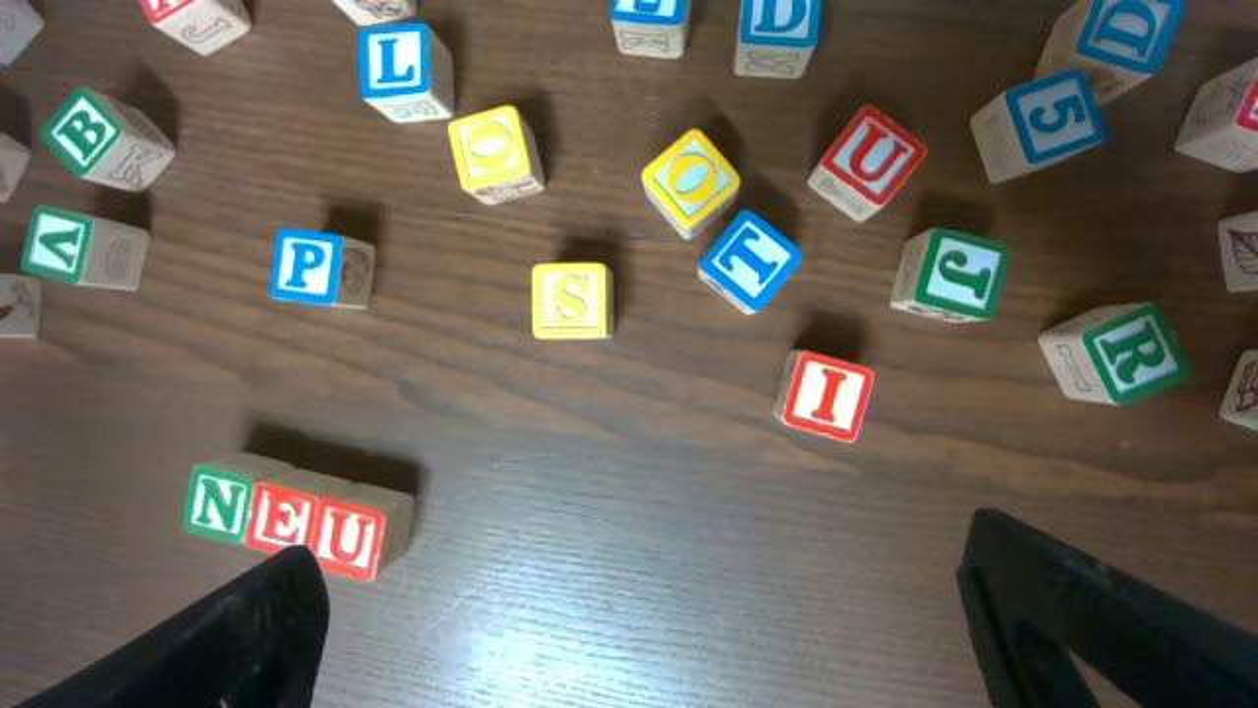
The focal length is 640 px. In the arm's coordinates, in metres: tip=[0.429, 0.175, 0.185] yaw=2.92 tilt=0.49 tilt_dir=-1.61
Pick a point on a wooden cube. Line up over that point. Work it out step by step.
Wooden cube: pixel (871, 160)
Going straight down, the gripper lands at: (665, 451)
Gap right in the image ≈ 0.081 m
Gap up in the image ≈ 0.117 m
Image right, in the arm's axes = (cos(yaw), sin(yaw)) = (cos(2.92), sin(2.92)) = (-0.976, 0.220)
Image up, in the arm's axes = (-sin(yaw), cos(yaw)) = (-0.220, -0.976)
Move = gap right · image right + gap up · image up = 0.081 · (-0.976, 0.220) + 0.117 · (-0.220, -0.976) = (-0.105, -0.096) m
Target = tip + move = (0.429, 0.175) + (-0.105, -0.096) = (0.324, 0.079) m
Length of the move = √((-0.105)² + (-0.096)²) = 0.142 m
Lined up before the move (within 0.02 m)? 0.142 ≥ 0.02, so no
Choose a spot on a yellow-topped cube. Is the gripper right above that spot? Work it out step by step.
Yellow-topped cube: pixel (571, 284)
Going straight down, the gripper lands at: (665, 451)
Gap right in the image ≈ -0.036 m
Gap up in the image ≈ 0.070 m
Image right, in the arm's axes = (cos(yaw), sin(yaw)) = (cos(2.92), sin(2.92)) = (-0.976, 0.220)
Image up, in the arm's axes = (-sin(yaw), cos(yaw)) = (-0.220, -0.976)
Move = gap right · image right + gap up · image up = -0.036 · (-0.976, 0.220) + 0.070 · (-0.220, -0.976) = (0.020, -0.076) m
Target = tip + move = (0.429, 0.175) + (0.020, -0.076) = (0.449, 0.099) m
Length of the move = √(0.020² + (-0.076)²) = 0.079 m
Lined up (within 0.02 m)? 0.079 ≥ 0.02, so no
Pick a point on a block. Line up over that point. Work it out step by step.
Block: pixel (103, 136)
Going straight down, the gripper lands at: (665, 451)
Gap right in the image ≈ -0.245 m
Gap up in the image ≈ 0.137 m
Image right, in the arm's axes = (cos(yaw), sin(yaw)) = (cos(2.92), sin(2.92)) = (-0.976, 0.220)
Image up, in the arm's axes = (-sin(yaw), cos(yaw)) = (-0.220, -0.976)
Move = gap right · image right + gap up · image up = -0.245 · (-0.976, 0.220) + 0.137 · (-0.220, -0.976) = (0.209, -0.188) m
Target = tip + move = (0.429, 0.175) + (0.209, -0.188) = (0.638, -0.013) m
Length of the move = √(0.209² + (-0.188)²) = 0.281 m
Lined up before the move (within 0.02 m)? 0.281 ≥ 0.02, so no
